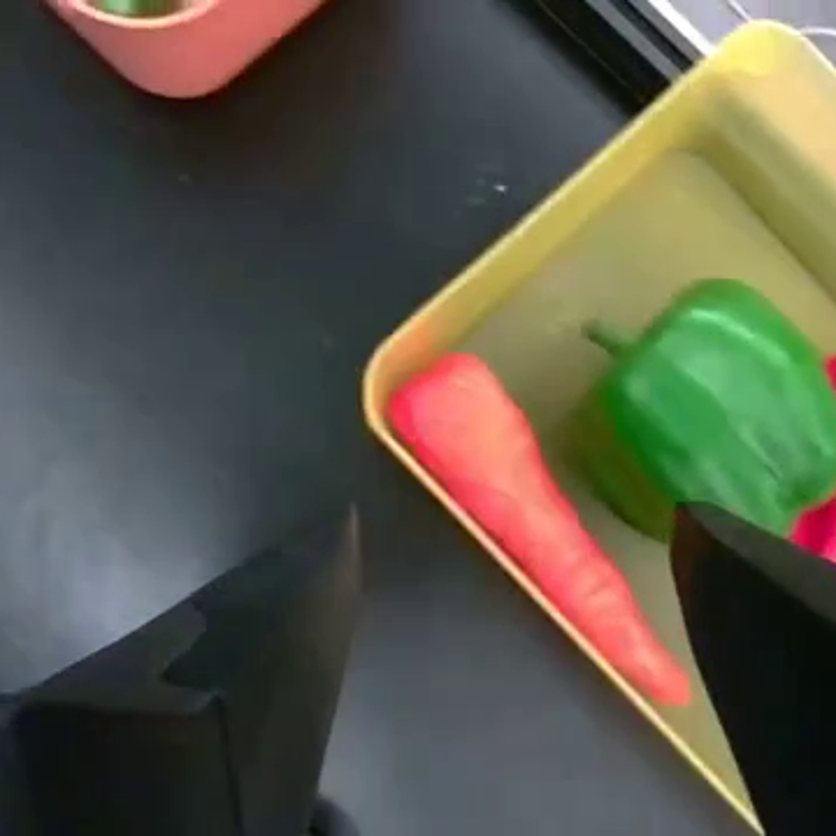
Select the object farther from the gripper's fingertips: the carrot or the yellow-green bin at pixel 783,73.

the yellow-green bin

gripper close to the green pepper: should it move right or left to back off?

left

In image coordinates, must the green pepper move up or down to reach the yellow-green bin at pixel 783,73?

up

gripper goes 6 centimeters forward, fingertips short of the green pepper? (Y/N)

Y

